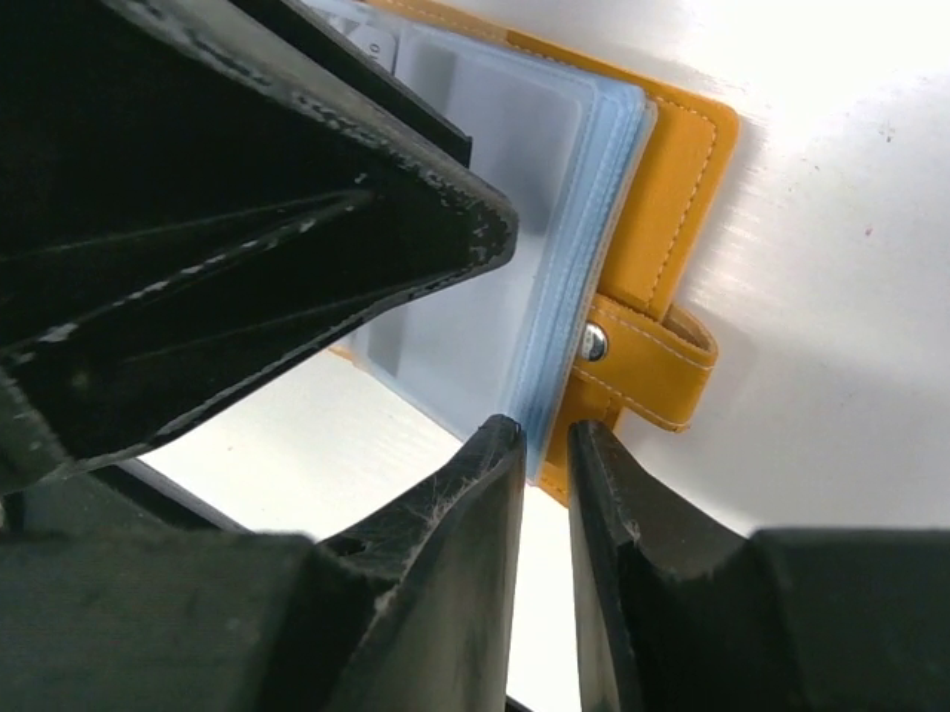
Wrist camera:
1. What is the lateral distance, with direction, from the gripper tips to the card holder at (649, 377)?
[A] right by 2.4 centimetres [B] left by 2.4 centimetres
[A]
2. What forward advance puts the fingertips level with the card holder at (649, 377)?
0.8 centimetres
